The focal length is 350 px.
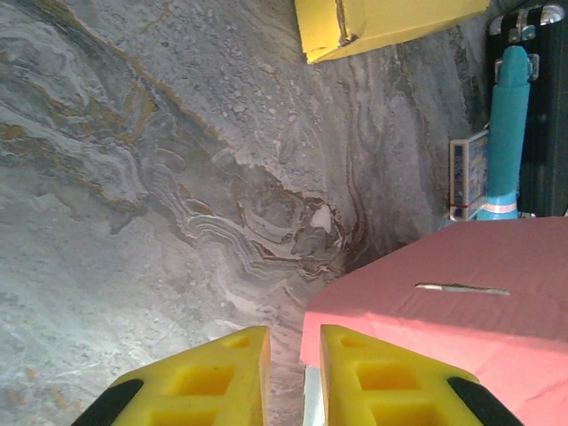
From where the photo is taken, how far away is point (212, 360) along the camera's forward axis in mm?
71

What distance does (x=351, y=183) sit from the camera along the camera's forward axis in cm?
25.7

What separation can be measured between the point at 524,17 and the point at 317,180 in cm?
30.0

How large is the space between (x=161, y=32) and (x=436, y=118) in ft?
0.875

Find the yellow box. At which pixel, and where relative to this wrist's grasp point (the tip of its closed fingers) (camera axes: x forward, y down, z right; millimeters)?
(390,23), offset (110, -147, 58)

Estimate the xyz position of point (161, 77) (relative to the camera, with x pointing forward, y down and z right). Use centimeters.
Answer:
(15.4, -6.0, -5.6)

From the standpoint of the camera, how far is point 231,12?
171 millimetres

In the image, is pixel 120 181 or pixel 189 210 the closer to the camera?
pixel 120 181

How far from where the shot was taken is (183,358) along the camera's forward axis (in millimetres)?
72

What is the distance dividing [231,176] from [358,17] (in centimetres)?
10.9

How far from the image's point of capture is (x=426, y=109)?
12.43 inches

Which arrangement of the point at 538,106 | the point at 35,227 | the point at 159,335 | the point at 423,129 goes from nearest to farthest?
the point at 35,227
the point at 159,335
the point at 423,129
the point at 538,106

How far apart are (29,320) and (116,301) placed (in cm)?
3.2

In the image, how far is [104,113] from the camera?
14.1cm

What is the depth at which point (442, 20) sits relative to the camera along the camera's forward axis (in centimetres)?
24.3

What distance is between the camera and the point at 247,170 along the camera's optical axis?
19.3 centimetres

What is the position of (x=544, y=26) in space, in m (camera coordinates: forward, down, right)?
(0.335, -0.182, 0.249)

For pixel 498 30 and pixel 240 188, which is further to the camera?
pixel 498 30
